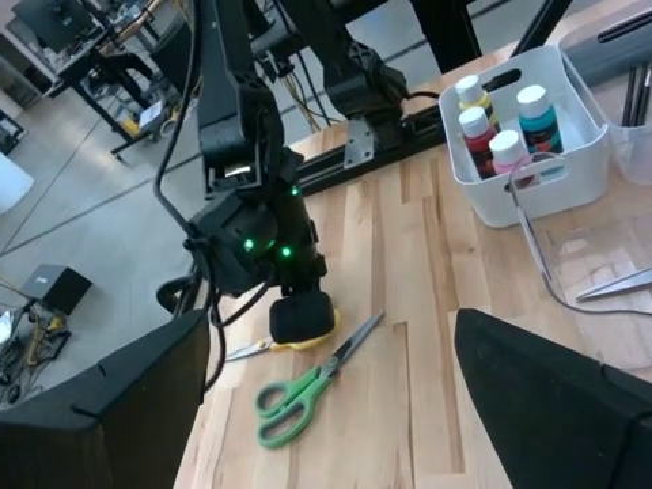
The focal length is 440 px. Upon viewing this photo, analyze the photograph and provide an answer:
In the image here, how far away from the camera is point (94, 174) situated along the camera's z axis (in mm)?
4722

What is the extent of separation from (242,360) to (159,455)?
0.515 m

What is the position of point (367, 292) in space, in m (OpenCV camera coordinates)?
(0.049, 0.058, 0.537)

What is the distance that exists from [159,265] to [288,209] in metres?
2.514

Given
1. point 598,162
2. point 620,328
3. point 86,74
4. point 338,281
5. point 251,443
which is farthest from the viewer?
point 86,74

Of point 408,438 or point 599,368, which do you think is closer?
point 599,368

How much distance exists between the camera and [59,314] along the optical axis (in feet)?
9.421

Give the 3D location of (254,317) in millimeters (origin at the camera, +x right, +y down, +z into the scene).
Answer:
(-101, 102, 613)

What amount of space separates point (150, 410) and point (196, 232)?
0.307 m

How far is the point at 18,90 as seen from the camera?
5138mm

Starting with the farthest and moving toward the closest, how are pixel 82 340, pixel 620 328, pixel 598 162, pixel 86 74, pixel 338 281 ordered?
pixel 86 74, pixel 82 340, pixel 338 281, pixel 598 162, pixel 620 328

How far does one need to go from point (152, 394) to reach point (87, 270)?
142.41 inches

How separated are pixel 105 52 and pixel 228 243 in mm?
4664

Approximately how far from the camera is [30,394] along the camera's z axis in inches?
98.96

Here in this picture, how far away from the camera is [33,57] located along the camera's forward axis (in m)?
4.992

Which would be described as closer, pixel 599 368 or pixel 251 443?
pixel 599 368

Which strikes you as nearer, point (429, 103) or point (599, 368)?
point (599, 368)

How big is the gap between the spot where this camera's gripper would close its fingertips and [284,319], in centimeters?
32.1

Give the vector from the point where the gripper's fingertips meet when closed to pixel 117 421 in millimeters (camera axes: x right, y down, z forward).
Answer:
(-32, 5, -50)

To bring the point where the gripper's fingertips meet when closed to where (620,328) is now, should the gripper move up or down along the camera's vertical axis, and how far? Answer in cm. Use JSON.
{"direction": "down", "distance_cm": 4.9}

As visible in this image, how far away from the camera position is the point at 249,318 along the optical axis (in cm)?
61.6

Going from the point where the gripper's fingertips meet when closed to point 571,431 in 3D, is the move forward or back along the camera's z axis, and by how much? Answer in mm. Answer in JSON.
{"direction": "back", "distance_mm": 38}

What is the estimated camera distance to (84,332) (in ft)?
8.709

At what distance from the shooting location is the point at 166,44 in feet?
14.161

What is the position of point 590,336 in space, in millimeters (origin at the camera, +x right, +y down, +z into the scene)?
(221, 77, 383)

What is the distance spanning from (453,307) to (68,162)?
5752 millimetres

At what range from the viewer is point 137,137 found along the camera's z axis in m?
4.440
